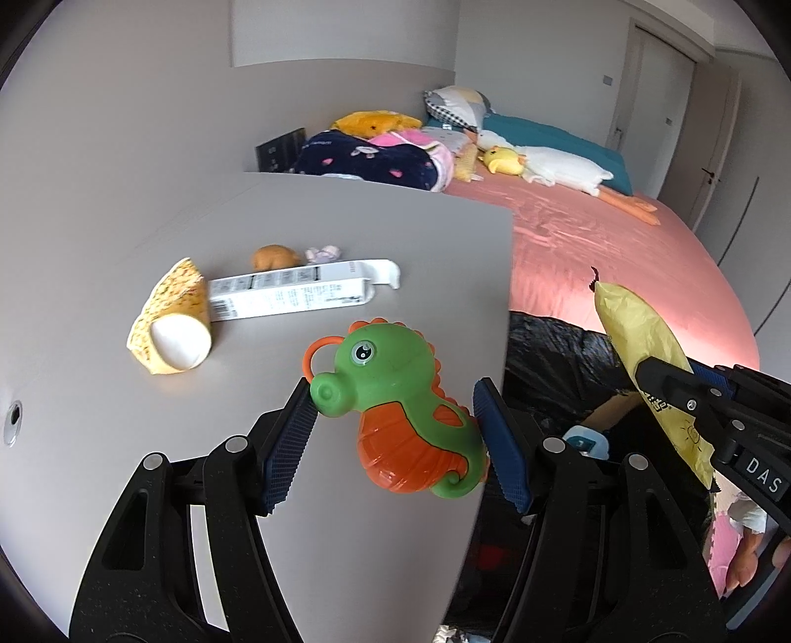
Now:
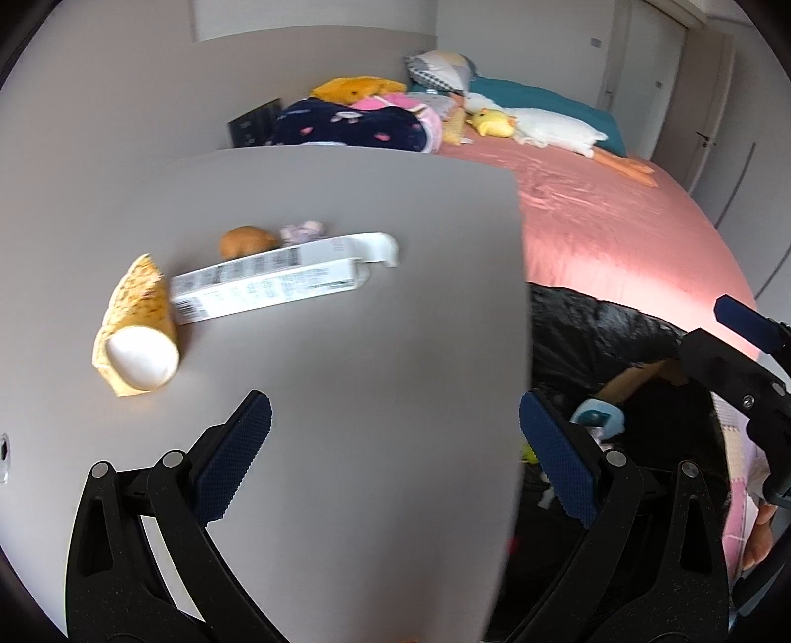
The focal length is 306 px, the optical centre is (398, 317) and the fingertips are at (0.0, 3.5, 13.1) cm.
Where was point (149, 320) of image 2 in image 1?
[191, 311]
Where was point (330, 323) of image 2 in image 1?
[341, 330]
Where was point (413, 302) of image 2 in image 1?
[410, 318]
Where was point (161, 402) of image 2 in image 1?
[190, 382]
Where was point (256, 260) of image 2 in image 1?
[284, 273]
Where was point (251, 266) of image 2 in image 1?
[279, 278]
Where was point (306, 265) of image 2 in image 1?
[325, 281]
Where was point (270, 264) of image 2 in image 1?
[296, 278]
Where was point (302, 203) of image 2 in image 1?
[322, 227]
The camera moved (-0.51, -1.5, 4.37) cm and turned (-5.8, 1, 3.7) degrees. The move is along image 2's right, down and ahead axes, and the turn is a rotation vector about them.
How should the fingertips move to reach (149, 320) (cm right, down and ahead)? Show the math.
Same point in image 1: (191, 311)
Lens distortion: too large to triangulate
Depth by eye ≈ 13.7 cm
Right of the camera ≈ -14.9 cm
Down from the camera ≈ 0.2 cm
From the fingertips = (right, down, depth) − fingertips = (-14.9, 0.2, 13.7) − (0.0, 3.5, 13.1) = (-14.9, -3.3, 0.6) cm
Between the fingers? no
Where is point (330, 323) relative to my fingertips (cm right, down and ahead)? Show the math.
Same point in image 1: (341, 330)
Lens distortion: small
Without the rotation = (341, 330) rotated by (5.8, -1, -3.7) degrees = (335, 303)
Disparity in y = 303 − 323 = -20 px
Pixels from centre = 303 − 317 = -14 px
Depth = (focal length × move down − pixels from centre × move ahead) ÷ disparity = (306 × (-1.5) − (-14) × 4.37) ÷ (-20) = (-459 − (-61.18)) ÷ (-20) = -397.82 ÷ (-20) = 19.9 cm
Right of the camera = (x − centre x) × depth ÷ focal length = (330 − 398) × 19.9 ÷ 306 = -4.4 cm
Down from the camera = (y − centre y) × depth ÷ focal length = (323 − 317) × 19.9 ÷ 306 = 0.4 cm
From the fingertips = (right, down, depth) − fingertips = (-4.4, 0.4, 19.9) − (0.0, 3.5, 13.1) = (-4.4, -3.1, 6.8) cm
Between the fingers? no
